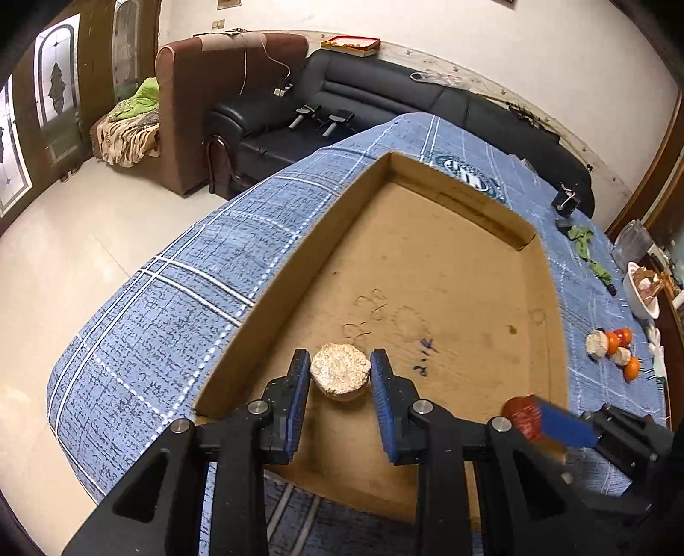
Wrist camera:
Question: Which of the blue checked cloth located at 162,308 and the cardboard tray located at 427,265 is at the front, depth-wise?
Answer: blue checked cloth

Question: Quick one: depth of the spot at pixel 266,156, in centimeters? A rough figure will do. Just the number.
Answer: 100

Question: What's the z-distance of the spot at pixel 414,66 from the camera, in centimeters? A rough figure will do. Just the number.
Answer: 108

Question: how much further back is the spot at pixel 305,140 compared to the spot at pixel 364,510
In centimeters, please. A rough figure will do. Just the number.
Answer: 99

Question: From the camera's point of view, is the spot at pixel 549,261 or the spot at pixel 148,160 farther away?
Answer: spot at pixel 148,160

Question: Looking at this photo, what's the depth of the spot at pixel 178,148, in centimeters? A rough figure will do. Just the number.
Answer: 104

